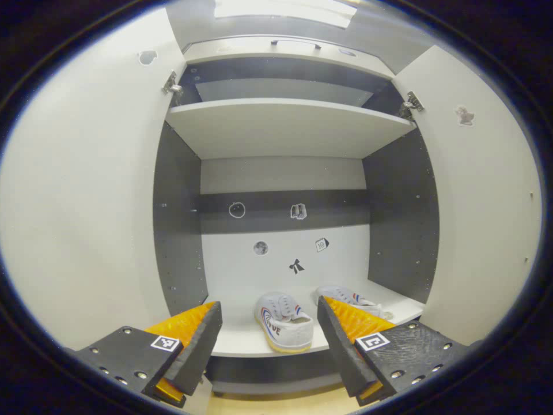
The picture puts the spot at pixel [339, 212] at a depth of 539 mm.
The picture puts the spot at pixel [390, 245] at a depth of 443 mm.
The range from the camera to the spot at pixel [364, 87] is 374 mm.
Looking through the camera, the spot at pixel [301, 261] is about 511 mm away.
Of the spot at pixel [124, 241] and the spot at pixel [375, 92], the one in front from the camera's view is the spot at pixel [124, 241].
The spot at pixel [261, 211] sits 511 mm from the camera.
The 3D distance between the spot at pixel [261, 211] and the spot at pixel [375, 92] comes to 545 mm.
